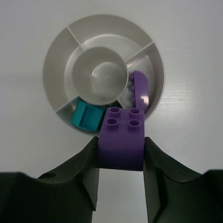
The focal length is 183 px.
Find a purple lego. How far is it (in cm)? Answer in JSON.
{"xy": [122, 127], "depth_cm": 13.4}
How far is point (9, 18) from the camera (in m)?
0.30
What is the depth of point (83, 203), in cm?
7.9
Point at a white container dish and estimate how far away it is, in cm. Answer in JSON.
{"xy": [57, 61], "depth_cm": 24.6}
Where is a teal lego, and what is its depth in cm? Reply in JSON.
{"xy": [87, 116], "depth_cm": 23.6}
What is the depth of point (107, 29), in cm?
25.4
